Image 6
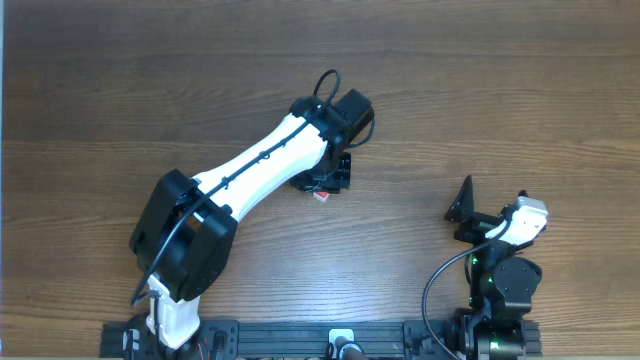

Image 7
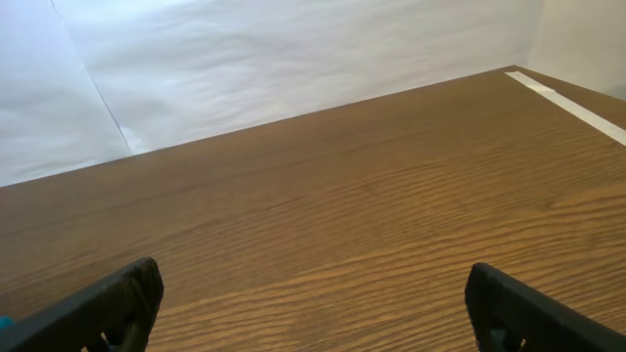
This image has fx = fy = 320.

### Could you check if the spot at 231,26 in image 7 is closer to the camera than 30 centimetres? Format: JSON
{"value": false}

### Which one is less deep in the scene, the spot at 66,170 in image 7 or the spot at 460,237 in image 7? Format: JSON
{"value": "spot at 460,237 in image 7"}

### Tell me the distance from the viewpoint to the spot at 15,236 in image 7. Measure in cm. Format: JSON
{"value_cm": 44.6}

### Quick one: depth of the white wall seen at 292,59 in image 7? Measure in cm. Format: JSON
{"value_cm": 56.4}

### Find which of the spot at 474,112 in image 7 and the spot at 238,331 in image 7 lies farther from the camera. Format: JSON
{"value": "spot at 474,112 in image 7"}

